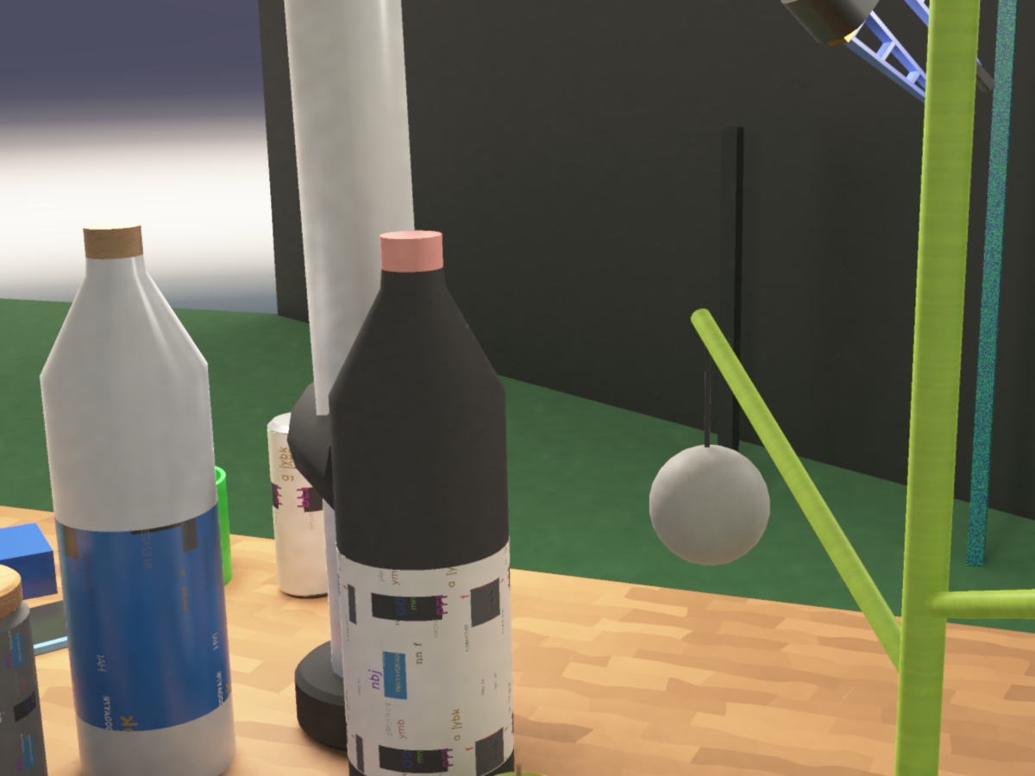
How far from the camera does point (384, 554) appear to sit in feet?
2.212

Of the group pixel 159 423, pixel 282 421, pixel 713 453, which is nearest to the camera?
pixel 713 453

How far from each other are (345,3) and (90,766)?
17.36 inches

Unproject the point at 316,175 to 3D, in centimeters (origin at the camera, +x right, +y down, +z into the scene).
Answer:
(-10.9, -11.5, 76.1)

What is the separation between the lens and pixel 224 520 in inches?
42.34

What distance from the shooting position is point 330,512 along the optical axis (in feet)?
2.671

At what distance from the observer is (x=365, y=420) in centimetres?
66.2

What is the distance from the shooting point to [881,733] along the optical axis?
82.8 cm

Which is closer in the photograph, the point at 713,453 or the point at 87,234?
the point at 713,453

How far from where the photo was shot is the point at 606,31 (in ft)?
13.397

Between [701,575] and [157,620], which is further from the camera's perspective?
[701,575]

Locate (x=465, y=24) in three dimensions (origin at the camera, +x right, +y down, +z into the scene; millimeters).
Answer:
(-172, -1196, 4610)

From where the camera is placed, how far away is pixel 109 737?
0.768m

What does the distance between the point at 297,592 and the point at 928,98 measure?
76.1cm

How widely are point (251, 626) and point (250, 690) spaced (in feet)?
0.345

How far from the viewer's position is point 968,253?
10.655ft

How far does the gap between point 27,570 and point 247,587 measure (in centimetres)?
16.4
